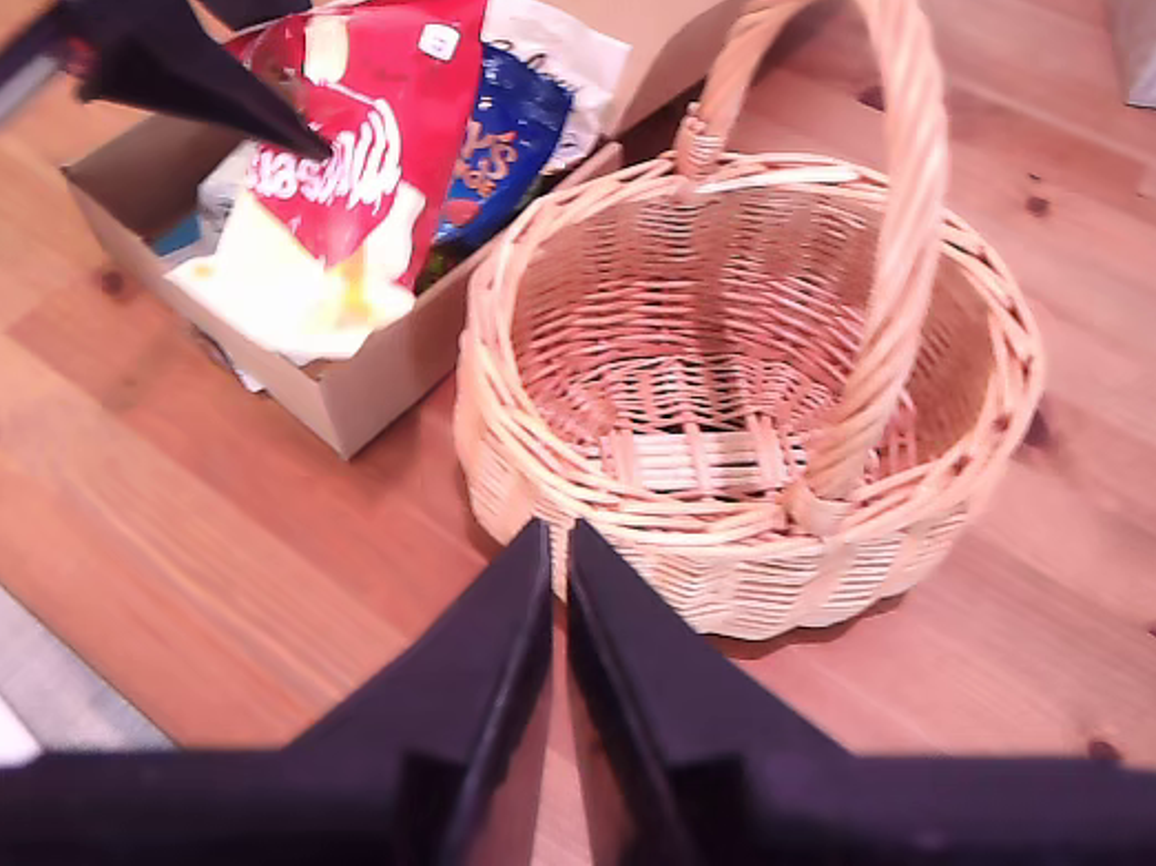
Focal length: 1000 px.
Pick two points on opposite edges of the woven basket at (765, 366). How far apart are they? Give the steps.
Actual size ≈ 19.0 cm
Edges: (618, 173), (960, 525)
Size in pixels = √((960 - 618)² + (525 - 173)²) = 491 px
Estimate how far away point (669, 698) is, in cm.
8.5
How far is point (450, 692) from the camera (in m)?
0.087
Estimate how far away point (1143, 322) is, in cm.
52.7
